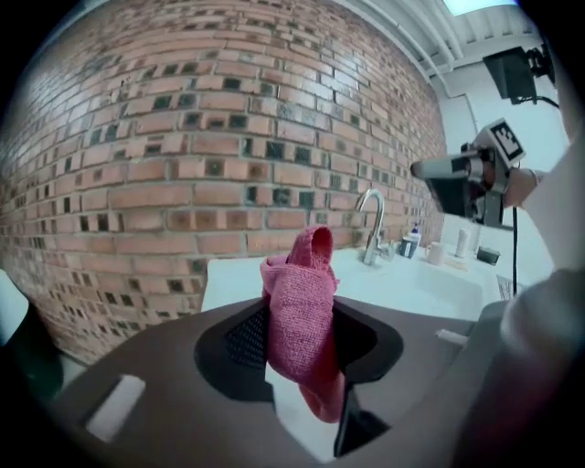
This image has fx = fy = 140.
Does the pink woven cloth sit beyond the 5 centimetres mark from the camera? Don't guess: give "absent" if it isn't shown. yes
